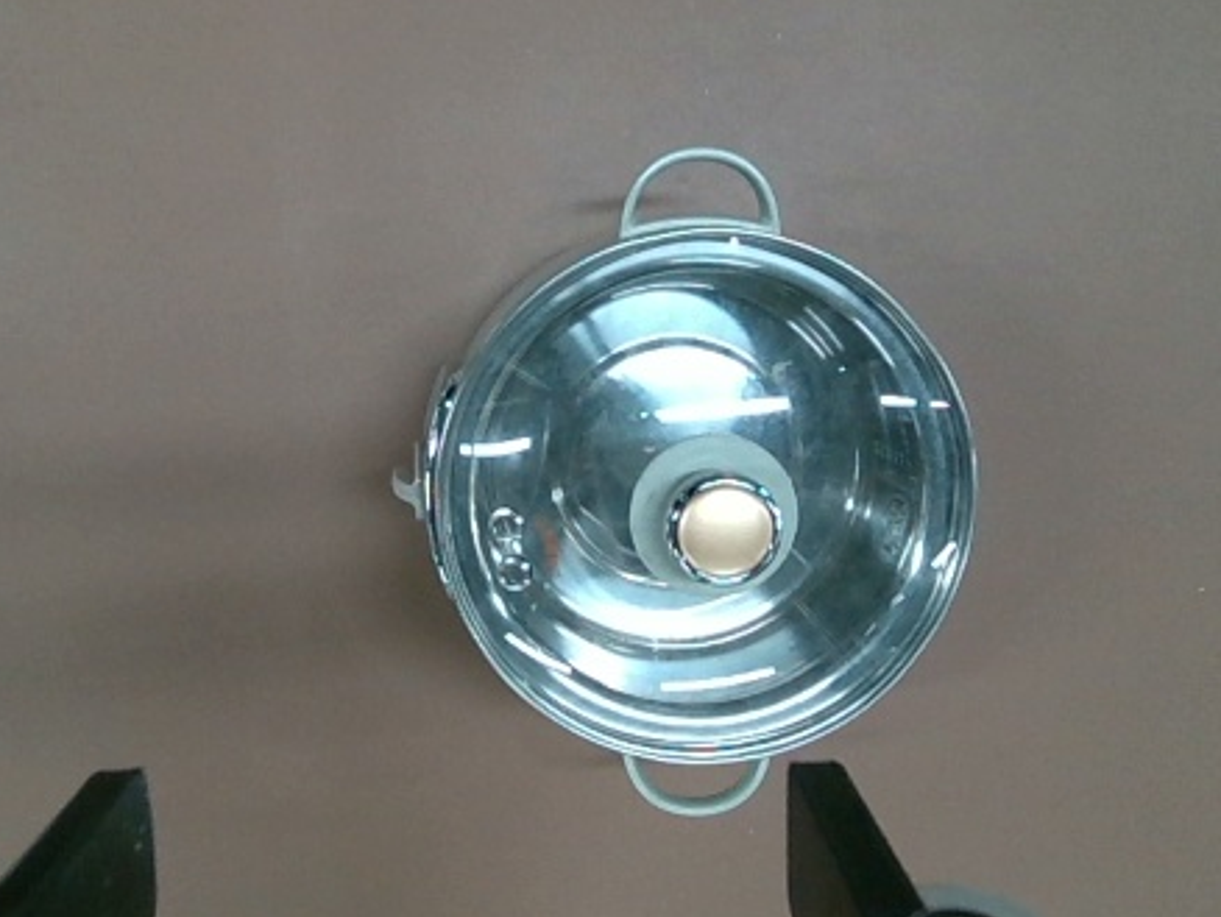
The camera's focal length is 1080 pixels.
I'd like to know the width of the steel pot. Tell me briefly.
Maybe 24.1 centimetres.
What is the depth value of the steel pot? Tell me briefly.
Its depth is about 43.7 centimetres.
